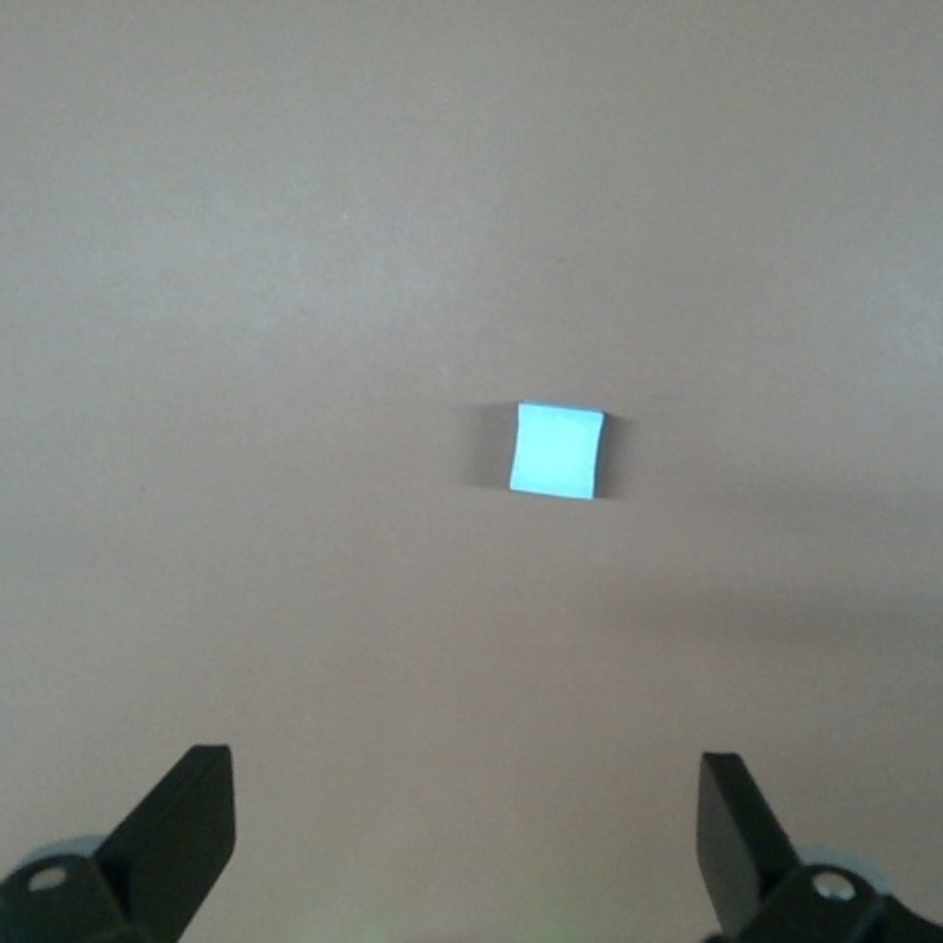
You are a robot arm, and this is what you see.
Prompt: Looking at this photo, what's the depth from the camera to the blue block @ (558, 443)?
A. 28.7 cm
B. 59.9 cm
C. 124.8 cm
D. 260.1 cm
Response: B. 59.9 cm

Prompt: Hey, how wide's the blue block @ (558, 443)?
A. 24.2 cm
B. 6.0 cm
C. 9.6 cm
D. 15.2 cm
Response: B. 6.0 cm

